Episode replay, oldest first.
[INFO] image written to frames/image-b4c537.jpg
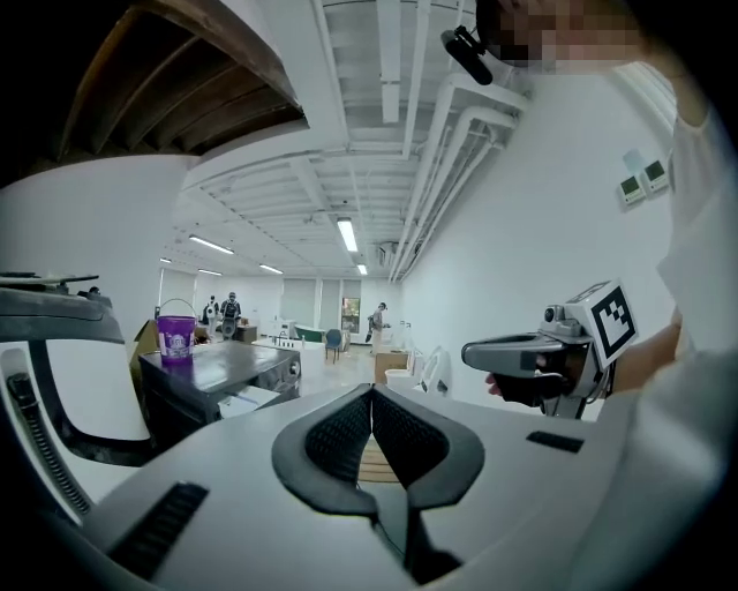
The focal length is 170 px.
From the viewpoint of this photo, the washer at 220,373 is 0.5 meters away.
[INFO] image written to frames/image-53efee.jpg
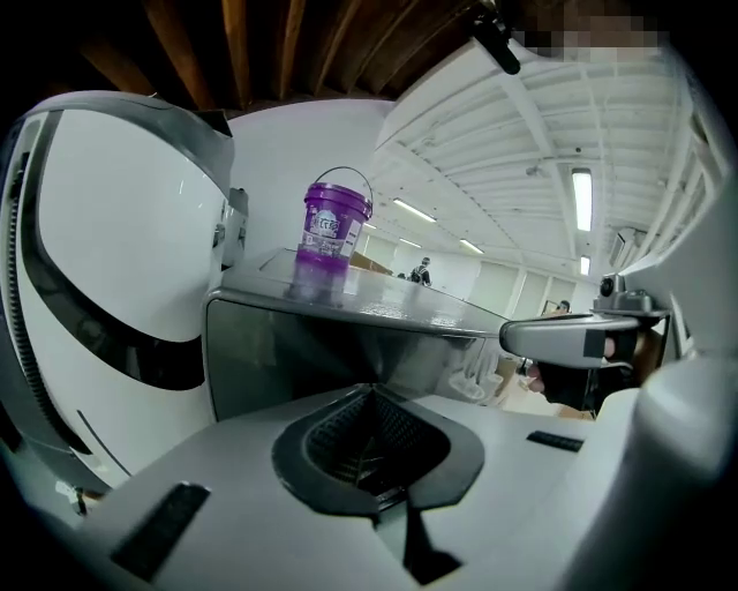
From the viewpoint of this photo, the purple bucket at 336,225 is 0.4 meters away.
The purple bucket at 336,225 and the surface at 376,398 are 0.3 meters apart.
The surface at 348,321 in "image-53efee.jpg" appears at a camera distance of 0.1 meters.
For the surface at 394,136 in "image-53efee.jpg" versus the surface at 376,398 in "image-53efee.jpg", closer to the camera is the surface at 376,398 in "image-53efee.jpg".
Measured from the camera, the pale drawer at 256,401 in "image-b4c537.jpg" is 0.4 meters away.
